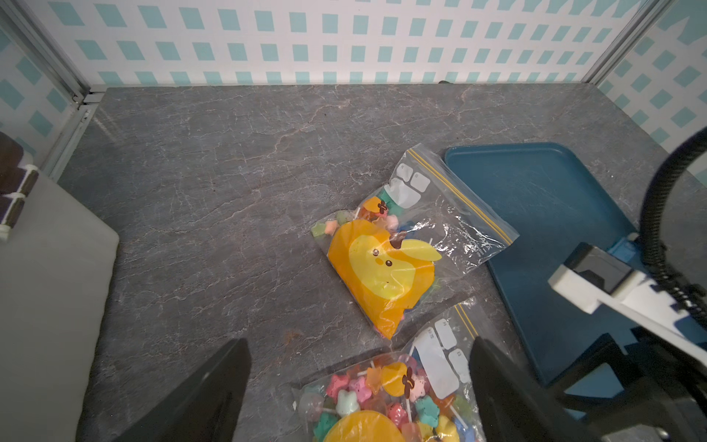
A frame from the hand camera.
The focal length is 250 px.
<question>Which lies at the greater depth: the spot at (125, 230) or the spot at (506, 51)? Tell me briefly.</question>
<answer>the spot at (506, 51)</answer>
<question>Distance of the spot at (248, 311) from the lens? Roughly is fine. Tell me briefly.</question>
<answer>11 inches.</answer>
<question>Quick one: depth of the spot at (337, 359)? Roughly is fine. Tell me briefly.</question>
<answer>10 inches, roughly.</answer>
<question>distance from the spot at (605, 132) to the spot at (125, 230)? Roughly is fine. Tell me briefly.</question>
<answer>Estimated: 35 inches.</answer>
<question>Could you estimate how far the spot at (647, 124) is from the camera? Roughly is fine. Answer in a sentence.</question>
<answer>It's roughly 23 inches from the lens.</answer>
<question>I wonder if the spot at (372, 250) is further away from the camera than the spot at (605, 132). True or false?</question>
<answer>False.</answer>
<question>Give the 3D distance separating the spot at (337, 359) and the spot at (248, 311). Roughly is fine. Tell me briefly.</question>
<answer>About 4 inches, straight-line.</answer>
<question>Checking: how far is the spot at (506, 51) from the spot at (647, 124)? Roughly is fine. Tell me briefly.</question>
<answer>About 15 inches apart.</answer>
